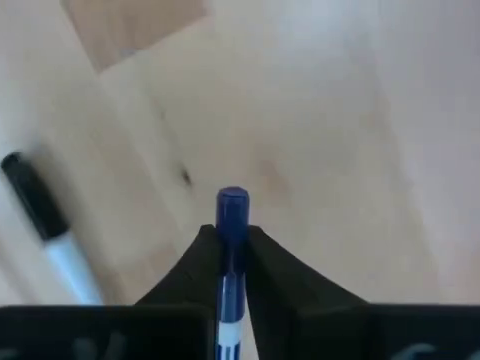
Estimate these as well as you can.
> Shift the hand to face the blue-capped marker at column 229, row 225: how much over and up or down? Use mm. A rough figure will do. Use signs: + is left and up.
[+1, +7]
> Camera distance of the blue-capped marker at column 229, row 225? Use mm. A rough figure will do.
101
